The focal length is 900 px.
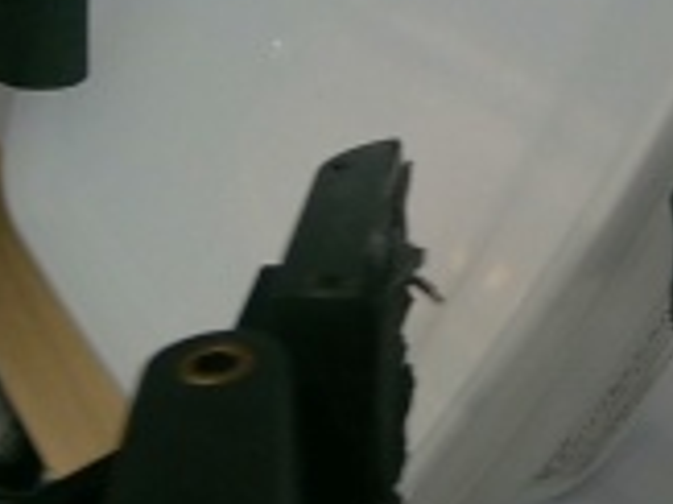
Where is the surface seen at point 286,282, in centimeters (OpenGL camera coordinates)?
(-0.4, -0.2, -7.6)

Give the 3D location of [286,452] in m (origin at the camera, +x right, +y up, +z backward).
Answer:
(-0.003, -0.013, -0.061)

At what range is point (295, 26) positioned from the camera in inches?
5.96

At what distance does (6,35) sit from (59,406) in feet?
0.432

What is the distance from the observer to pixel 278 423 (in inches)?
2.50

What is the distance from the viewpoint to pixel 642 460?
0.517 feet

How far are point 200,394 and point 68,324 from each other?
0.696ft

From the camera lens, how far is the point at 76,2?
154 mm

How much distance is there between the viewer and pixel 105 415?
249 millimetres

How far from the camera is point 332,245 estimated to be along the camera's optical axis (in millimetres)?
80

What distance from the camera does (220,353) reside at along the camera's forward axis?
72 millimetres

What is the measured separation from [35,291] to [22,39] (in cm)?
14.0

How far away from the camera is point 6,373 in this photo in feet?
0.903

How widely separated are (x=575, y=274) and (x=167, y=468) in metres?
0.070
